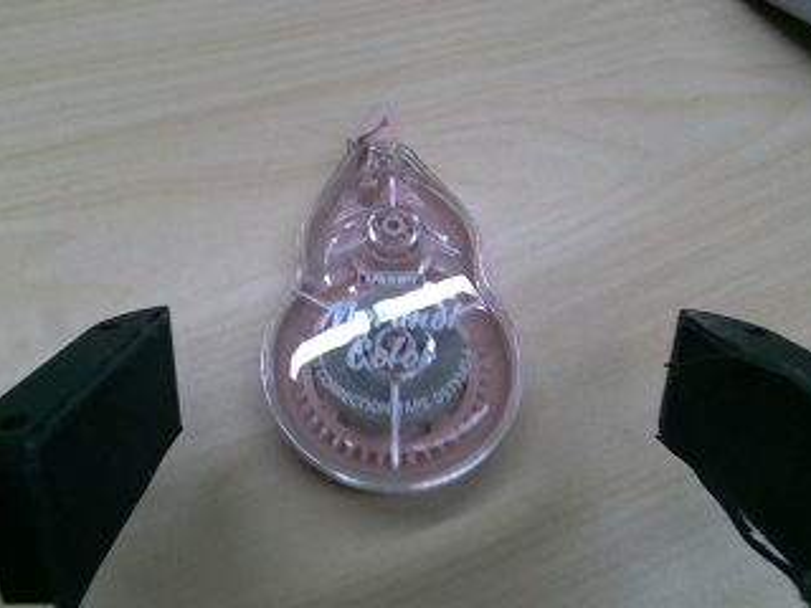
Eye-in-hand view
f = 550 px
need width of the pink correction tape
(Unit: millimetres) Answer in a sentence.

To grasp the pink correction tape, the gripper must open about 50 mm.

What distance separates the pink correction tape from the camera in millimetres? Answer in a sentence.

The pink correction tape sits 105 mm from the camera.

